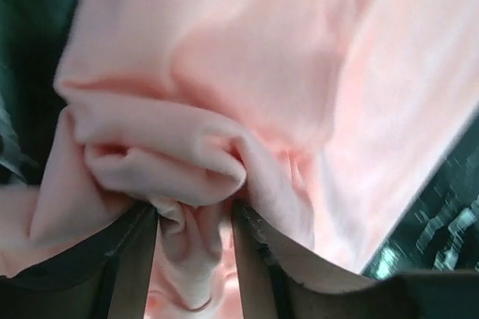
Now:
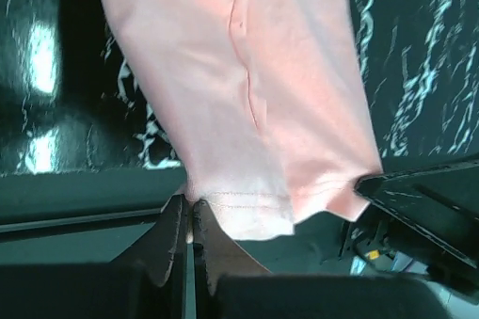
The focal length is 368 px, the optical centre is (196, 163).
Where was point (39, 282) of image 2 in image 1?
on the gripper
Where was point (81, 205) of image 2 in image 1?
out of view
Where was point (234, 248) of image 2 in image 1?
on the gripper
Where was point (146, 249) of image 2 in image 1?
on the gripper
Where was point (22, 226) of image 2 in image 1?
out of view
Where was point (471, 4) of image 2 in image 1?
out of view
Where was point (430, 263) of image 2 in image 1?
out of view
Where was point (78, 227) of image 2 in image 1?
out of view
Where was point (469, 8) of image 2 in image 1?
out of view
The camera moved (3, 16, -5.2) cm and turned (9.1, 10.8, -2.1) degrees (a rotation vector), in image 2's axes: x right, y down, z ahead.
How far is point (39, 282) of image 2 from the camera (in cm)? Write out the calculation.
In image 1: it moves with the camera, so can't triangulate
Depth: about 3.3 cm
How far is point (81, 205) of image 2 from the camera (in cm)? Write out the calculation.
In image 1: out of view, so can't triangulate
Depth: about 24.8 cm
